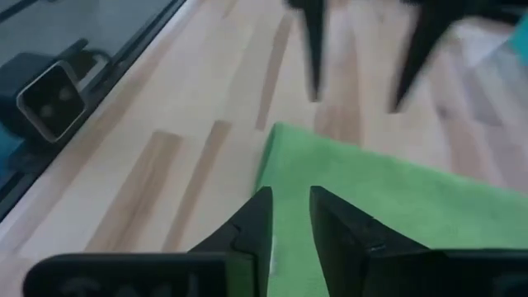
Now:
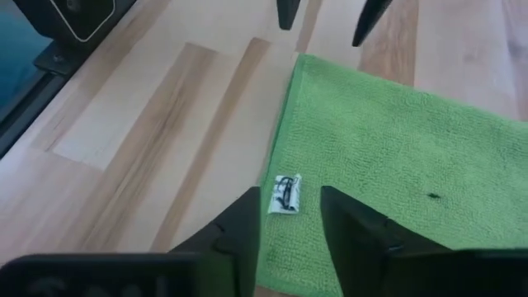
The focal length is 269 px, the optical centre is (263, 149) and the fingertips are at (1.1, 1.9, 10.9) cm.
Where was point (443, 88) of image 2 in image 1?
[387, 150]
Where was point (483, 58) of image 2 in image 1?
[417, 123]
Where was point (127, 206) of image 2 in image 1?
out of view
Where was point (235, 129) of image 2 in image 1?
[203, 208]
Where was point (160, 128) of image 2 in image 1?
[130, 216]
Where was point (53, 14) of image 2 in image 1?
[24, 120]
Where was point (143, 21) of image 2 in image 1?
[111, 116]
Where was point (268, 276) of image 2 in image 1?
out of view
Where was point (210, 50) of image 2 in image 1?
[177, 136]
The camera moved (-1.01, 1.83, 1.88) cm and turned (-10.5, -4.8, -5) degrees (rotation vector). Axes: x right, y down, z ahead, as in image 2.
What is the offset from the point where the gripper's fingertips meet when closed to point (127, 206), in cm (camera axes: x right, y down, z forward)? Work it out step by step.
Same point in image 1: out of view, so can't triangulate
Estimated depth: about 14.7 cm
Right of the camera = (x - centre x) * depth / focal length = (127 - 263) * 14.7 / 269 = -7.4 cm
Down from the camera = (y - centre y) * depth / focal length = (206 - 149) * 14.7 / 269 = 3.1 cm
From the fingertips = (right, down, depth) - fingertips = (-7.4, 3.1, 14.7) - (1.1, 1.9, 10.9) = (-8.5, 1.2, 3.8) cm
Would closing now pinch that exact spot? no
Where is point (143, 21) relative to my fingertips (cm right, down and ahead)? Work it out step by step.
Same point in image 1: (111, 116)
Lens distortion: small
Without the rotation = (111, 116) rotated by (10.5, 4.8, 5) degrees = (139, 54)
Parallax in y = 54 - 21 = 33 px
Pixels from centre = 54 - 149 = -95 px
Depth = (focal length * move down - pixels from centre * move ahead) / parallax = (269 * 1.83 - (-95) * 1.88) / 33 = (492.27 - (-178.6)) / 33 = 670.87 / 33 = 20.3 cm
Right of the camera: about -9.2 cm
Down from the camera: about -9.8 cm
From the fingertips = (right, down, depth) - fingertips = (-9.2, -9.8, 20.3) - (1.1, 1.9, 10.9) = (-10.3, -11.7, 9.4) cm
Would closing now pinch that exact spot? no
